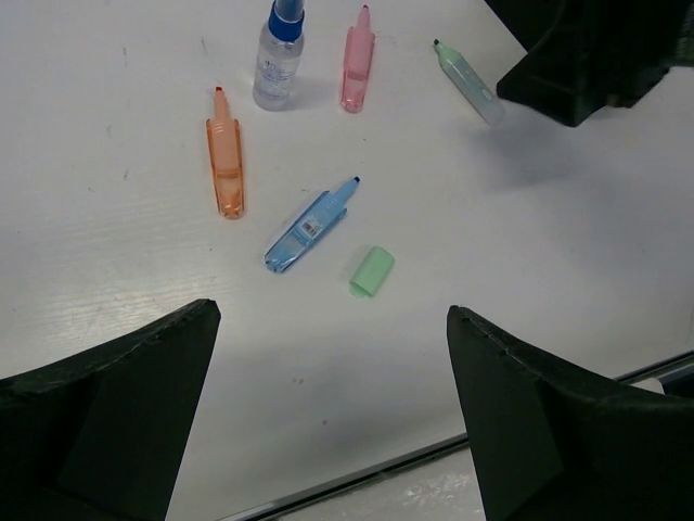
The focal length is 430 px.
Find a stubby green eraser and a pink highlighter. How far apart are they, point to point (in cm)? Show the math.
Stubby green eraser: pixel (371, 272), depth ≈ 36.2 cm
Pink highlighter: pixel (357, 65), depth ≈ 39.3 cm
Difference across the image ≈ 19.2 cm
Depth difference = 39.3 - 36.2 = 3.1 cm
Distance = sqrt(difference across the image^2 + depth difference^2) = sqrt(19.2^2 + 3.1^2) = 19.4 cm
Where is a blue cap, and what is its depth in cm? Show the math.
Position in the image: (286, 24)
Edges: (268, 21), (303, 21)
Apparent size = 303 - 268 = 35 px
Actual size ≈ 2.3 cm
Depth = focal length * actual size / apparent size = 430 * 2.3 / 35 = 28.3 cm
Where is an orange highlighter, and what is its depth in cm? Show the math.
Position in the image: (226, 163)
Edges: (219, 87), (232, 219)
Apparent size = sqrt((232 - 219)^2 + (219 - 87)^2) = 133 px
Actual size ≈ 11.4 cm
Depth = focal length * actual size / apparent size = 430 * 11.4 / 133 = 36.9 cm
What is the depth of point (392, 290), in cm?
37.9
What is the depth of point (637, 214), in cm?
47.7
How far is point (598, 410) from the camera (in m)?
0.06
